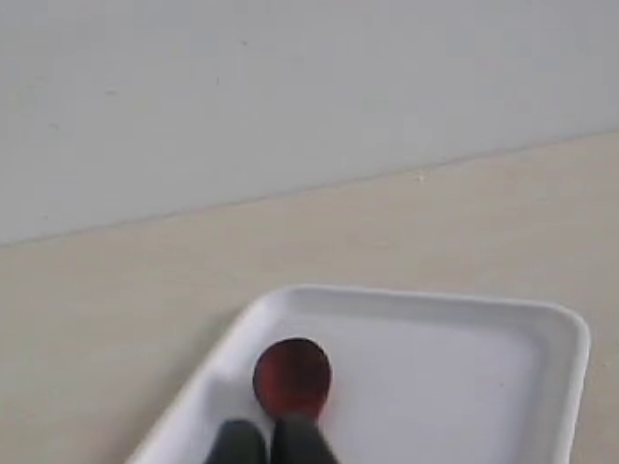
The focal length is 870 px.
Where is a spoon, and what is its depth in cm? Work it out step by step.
Position in the image: (294, 368)
Edges: (253, 379), (329, 379)
Apparent size = 329 − 253 = 76 px
Actual size ≈ 4.0 cm
Depth = focal length × actual size / apparent size = 870 × 4.0 / 76 = 45.8 cm
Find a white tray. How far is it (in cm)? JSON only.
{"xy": [447, 422], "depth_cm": 42.7}
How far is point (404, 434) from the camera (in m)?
0.423
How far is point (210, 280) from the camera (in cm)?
58.9
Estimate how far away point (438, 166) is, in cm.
67.8
